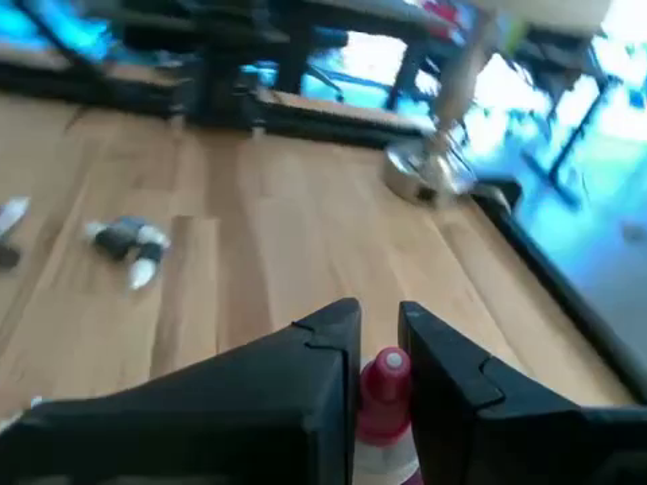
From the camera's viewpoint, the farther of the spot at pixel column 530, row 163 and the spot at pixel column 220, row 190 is the spot at pixel column 530, row 163.
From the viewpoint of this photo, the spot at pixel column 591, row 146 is 363.0 centimeters away.
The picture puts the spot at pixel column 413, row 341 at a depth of 8.5 centimeters.
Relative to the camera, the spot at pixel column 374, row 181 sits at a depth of 59.7 centimeters.
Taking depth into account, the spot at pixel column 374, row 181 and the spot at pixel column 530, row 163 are 299.6 centimeters apart.
